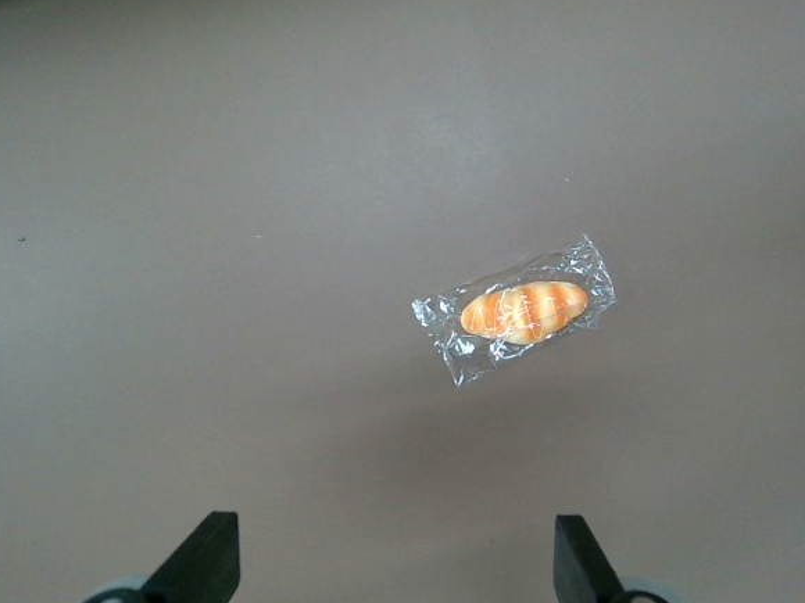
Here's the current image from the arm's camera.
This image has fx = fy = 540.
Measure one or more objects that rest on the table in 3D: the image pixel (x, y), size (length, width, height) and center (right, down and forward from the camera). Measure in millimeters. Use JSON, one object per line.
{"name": "plastic wrapped bread", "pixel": [478, 326], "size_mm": [205, 100, 20], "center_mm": [124, 12, 569]}

